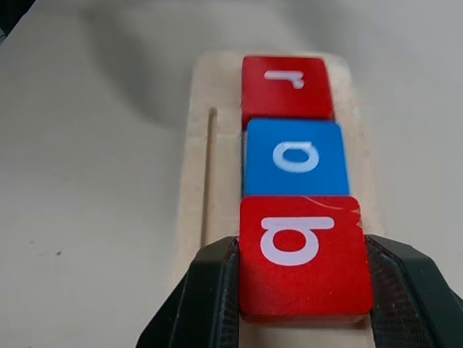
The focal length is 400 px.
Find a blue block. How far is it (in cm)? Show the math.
Position in the image: (295, 156)
Edges: (246, 157), (344, 157)
Size in pixels = 344 - 246 = 98 px
Real size ≈ 2.8 cm
Depth = focal length * real size / size in pixels = 400 * 2.8 / 98 = 11.4 cm
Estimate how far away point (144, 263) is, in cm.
11.2
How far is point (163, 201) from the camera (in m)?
0.12
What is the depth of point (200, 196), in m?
0.12
